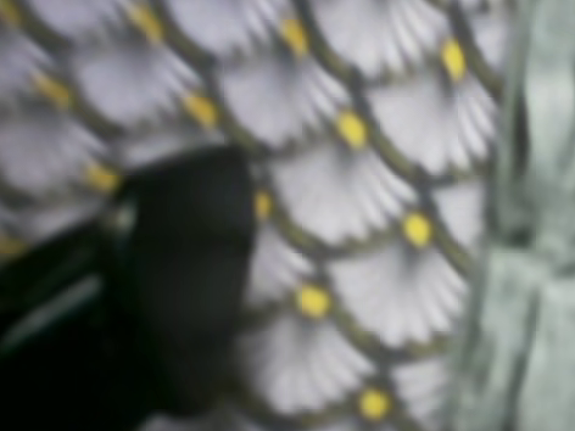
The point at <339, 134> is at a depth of 15.8 centimetres.
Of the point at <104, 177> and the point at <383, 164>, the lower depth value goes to the point at <383, 164>.
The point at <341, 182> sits 15.7 centimetres from the camera.
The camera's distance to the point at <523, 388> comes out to 12.8 centimetres.
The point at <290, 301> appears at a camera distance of 15.9 centimetres.
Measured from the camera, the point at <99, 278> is 8.2 centimetres away.
